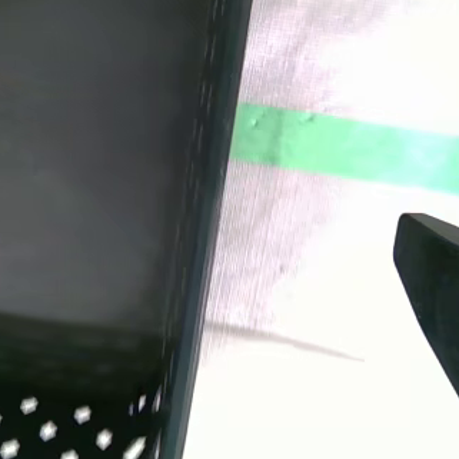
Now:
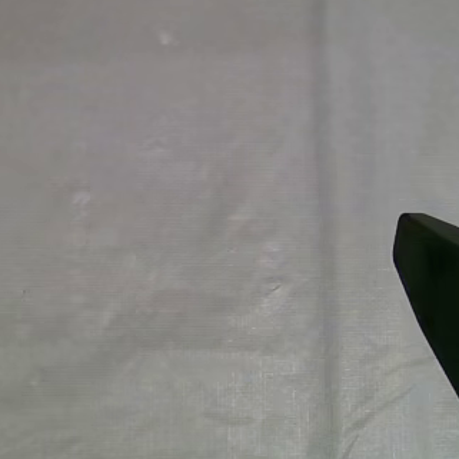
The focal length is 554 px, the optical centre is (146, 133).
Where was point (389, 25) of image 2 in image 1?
out of view
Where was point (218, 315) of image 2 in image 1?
out of view
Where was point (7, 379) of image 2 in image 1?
out of view
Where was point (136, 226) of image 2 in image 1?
out of view
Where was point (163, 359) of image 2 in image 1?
out of view
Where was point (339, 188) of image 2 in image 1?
out of view
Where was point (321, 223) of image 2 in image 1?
out of view
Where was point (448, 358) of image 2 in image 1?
on the gripper
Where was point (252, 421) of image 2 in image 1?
out of view
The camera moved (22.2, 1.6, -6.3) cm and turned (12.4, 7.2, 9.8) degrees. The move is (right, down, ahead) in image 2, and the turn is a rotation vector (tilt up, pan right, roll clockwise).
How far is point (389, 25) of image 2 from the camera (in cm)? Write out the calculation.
Match in image 1: out of view, so can't triangulate
Depth by eye ≈ 26.0 cm
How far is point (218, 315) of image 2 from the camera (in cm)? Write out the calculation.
Match in image 1: out of view, so can't triangulate
Depth by eye ≈ 24.6 cm
